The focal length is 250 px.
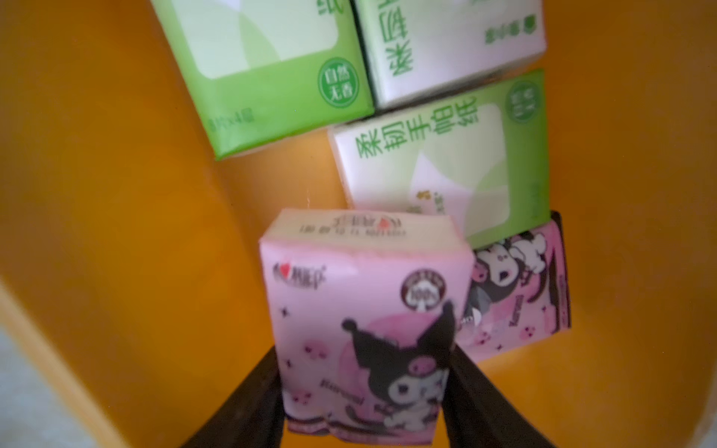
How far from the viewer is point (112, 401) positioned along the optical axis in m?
0.062

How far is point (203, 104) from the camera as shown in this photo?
0.074 m

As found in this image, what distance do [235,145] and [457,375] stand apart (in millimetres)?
95

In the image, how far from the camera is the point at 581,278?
10.2 cm

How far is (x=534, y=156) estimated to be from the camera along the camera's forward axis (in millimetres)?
88

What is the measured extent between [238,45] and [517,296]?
12.0 cm

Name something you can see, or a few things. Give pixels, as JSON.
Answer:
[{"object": "storage box", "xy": [116, 194]}]

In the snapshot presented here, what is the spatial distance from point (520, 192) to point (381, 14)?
0.071 m

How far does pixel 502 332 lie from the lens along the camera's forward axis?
9.7 centimetres

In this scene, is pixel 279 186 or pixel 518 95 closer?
pixel 518 95

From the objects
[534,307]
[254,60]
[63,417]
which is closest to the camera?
[254,60]

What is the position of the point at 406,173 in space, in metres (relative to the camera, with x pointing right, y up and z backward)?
(0.016, 0.015, -0.084)

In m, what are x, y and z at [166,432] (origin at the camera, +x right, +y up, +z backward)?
(-0.055, -0.056, -0.072)

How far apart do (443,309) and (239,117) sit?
0.077 metres

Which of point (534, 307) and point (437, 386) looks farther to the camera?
point (534, 307)

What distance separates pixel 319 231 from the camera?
6.8 cm

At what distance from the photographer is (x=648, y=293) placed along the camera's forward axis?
81 millimetres

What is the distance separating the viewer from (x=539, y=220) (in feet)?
0.306
